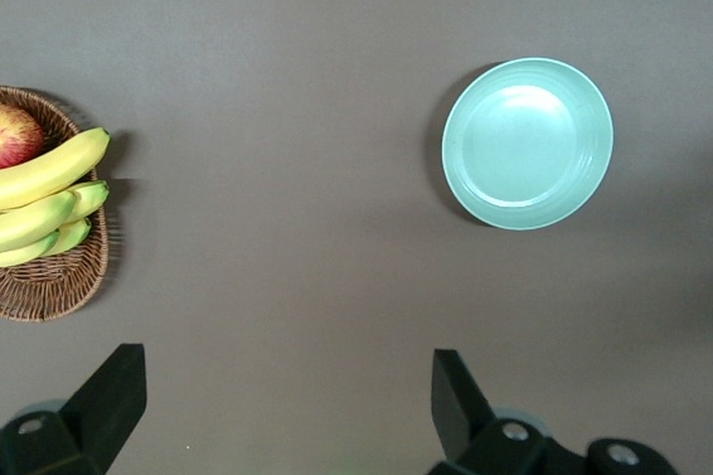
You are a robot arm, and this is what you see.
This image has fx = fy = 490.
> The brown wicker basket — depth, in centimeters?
59.6 cm
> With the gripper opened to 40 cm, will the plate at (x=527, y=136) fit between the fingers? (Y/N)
Y
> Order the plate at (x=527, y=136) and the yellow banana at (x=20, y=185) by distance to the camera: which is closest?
The yellow banana
